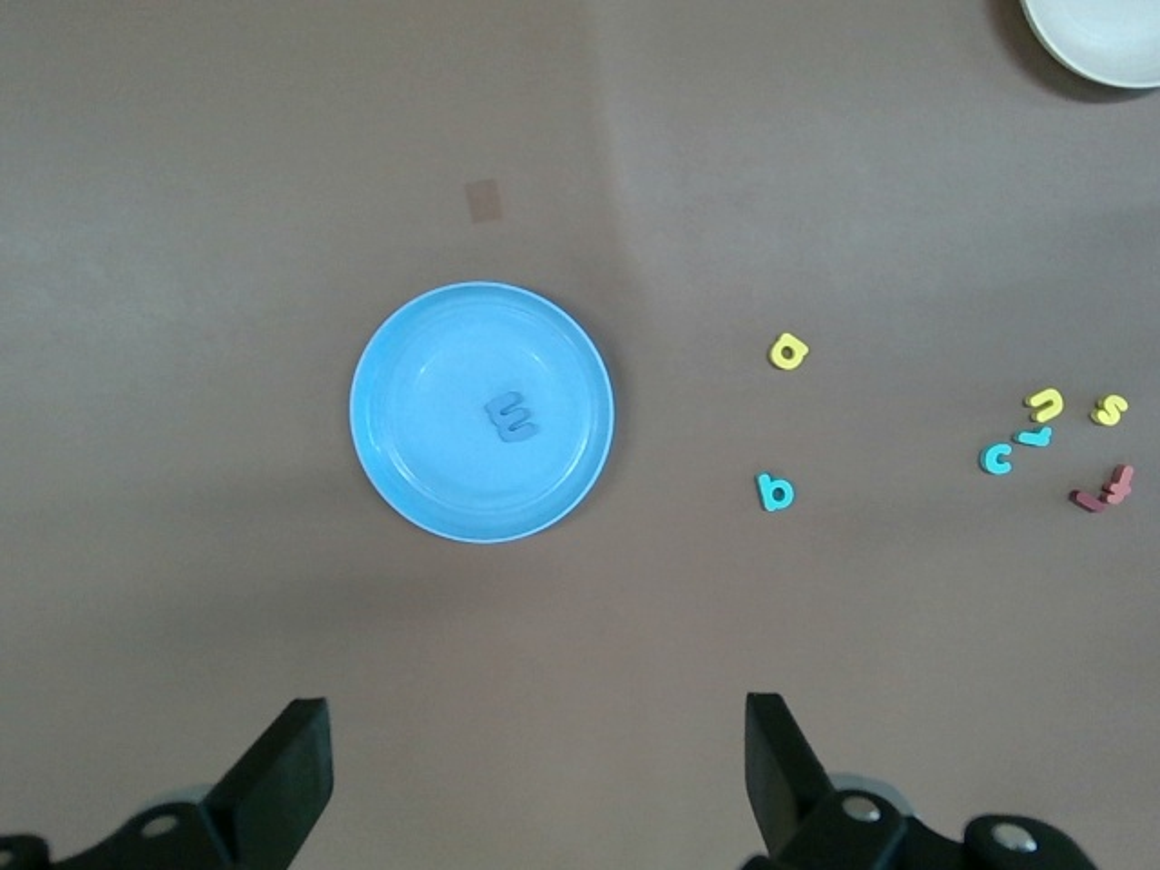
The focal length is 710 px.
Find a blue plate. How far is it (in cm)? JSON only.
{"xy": [481, 394], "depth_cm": 54.5}
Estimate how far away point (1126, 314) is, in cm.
55.6
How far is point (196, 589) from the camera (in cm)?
56.8
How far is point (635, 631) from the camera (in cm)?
58.6
